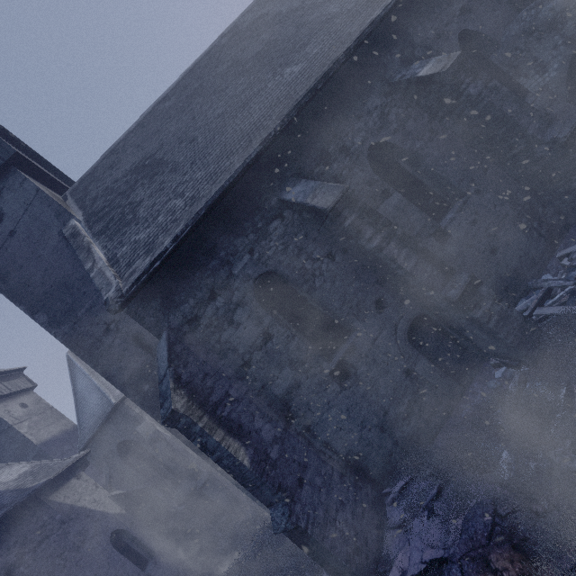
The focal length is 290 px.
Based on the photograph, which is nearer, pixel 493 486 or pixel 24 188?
pixel 493 486

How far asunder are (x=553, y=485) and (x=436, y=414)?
266 cm

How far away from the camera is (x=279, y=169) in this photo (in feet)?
22.8

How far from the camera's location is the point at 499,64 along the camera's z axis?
816 centimetres

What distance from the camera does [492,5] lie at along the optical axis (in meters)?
8.00

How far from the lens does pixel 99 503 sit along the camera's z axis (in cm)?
1201

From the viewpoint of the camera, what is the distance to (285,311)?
688 centimetres

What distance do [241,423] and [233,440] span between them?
38 cm

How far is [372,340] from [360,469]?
279cm

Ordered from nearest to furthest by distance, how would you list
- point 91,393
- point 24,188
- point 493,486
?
point 493,486, point 24,188, point 91,393

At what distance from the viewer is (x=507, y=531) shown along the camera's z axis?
3.88m

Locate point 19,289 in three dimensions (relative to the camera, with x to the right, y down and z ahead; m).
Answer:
(-7.93, 0.04, 8.50)

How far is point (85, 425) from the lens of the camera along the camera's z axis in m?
14.0

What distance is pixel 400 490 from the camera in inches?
231

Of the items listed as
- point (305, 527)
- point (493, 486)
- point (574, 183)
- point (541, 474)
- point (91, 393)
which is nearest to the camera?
point (541, 474)

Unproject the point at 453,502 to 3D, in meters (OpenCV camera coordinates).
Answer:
(2.80, 3.64, 4.88)

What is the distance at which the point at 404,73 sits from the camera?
722 centimetres

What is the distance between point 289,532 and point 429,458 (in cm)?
313

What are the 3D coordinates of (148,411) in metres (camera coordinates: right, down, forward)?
(-4.01, 3.57, 8.30)

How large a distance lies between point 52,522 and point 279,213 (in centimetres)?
1334

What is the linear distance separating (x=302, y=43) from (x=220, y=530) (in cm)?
1956

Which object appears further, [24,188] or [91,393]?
[91,393]

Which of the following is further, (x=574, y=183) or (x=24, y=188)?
(x=24, y=188)
